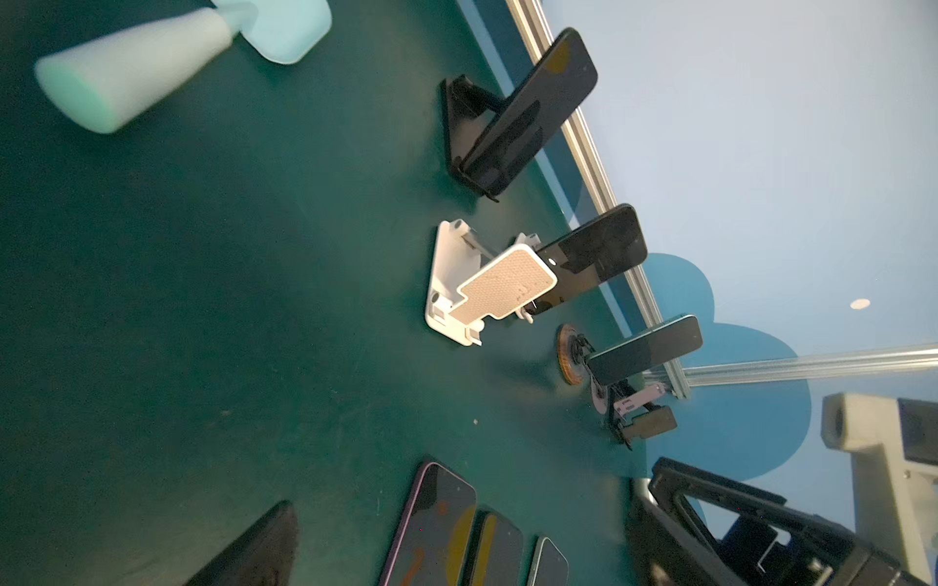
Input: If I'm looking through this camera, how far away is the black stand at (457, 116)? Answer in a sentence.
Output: The black stand at (457, 116) appears at a camera distance of 37.2 cm.
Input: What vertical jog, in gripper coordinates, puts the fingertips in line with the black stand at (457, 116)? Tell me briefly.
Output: Move 11.8 cm up.
